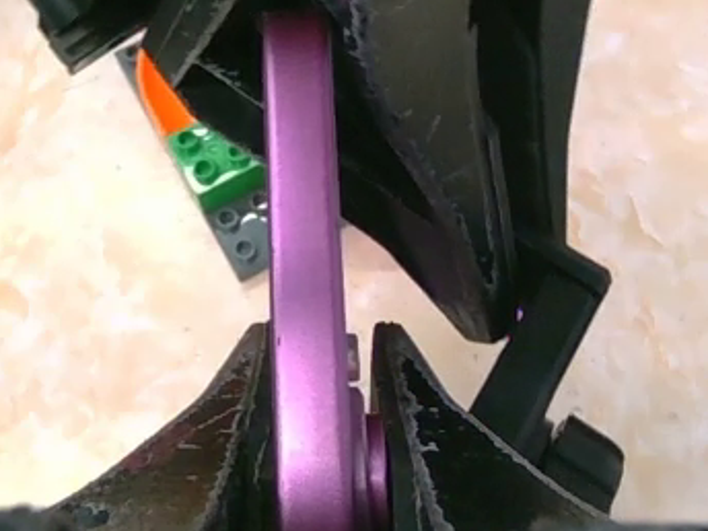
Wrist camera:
Say the depth of pixel (706, 101). [millimeters] Tell me briefly. -> From the viewpoint of this photo, pixel (706, 101) is 409 millimeters away.
Say the depth of pixel (303, 478). [millimeters] Tell me briefly. -> From the viewpoint of this photo, pixel (303, 478) is 88 millimeters away.
Say the depth of pixel (36, 97). [millimeters] Tell me briefly. -> From the viewpoint of this photo, pixel (36, 97) is 413 millimeters away.
